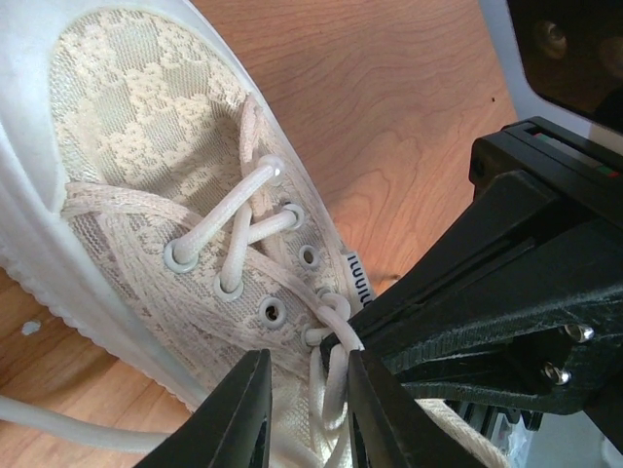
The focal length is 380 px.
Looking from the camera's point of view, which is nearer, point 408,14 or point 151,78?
point 151,78

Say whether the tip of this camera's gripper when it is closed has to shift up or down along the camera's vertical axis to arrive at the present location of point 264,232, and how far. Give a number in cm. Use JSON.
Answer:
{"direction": "up", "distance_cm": 3.5}

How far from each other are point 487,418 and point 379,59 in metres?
0.301

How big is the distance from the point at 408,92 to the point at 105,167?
10.29 inches

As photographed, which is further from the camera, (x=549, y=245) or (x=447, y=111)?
(x=447, y=111)

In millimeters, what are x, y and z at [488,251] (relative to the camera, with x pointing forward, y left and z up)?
(102, -48, -4)

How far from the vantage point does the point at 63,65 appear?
0.086 meters

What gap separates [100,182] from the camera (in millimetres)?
92

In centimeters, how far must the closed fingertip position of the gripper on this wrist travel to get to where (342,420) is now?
1.7

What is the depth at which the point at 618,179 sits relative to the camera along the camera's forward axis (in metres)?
0.103

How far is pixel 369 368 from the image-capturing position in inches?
3.11

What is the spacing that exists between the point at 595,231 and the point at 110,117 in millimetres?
127

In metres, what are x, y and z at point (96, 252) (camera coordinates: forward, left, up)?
(0.089, 0.050, -0.004)

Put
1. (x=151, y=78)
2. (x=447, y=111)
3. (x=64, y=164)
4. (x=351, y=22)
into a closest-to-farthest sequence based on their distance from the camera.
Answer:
(x=64, y=164), (x=151, y=78), (x=351, y=22), (x=447, y=111)

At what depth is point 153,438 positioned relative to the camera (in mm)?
121

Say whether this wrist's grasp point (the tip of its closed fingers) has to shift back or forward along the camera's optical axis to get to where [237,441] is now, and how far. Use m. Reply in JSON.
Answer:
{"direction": "back", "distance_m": 0.036}

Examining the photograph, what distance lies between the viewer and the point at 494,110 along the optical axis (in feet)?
1.473

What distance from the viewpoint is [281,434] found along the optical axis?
103 millimetres

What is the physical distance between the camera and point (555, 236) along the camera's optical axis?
104 millimetres

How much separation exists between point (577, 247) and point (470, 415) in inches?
10.19

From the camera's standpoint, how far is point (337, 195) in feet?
0.737

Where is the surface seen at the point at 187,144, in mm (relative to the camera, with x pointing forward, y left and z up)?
(125, 40, 30)

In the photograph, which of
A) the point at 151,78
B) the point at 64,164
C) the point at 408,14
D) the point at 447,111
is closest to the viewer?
the point at 64,164

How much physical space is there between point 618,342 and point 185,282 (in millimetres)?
110

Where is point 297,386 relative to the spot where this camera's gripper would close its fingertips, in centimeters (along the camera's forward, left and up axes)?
(1.2, 0.4, -0.8)

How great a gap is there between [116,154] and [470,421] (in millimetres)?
312

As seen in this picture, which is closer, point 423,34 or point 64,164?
point 64,164
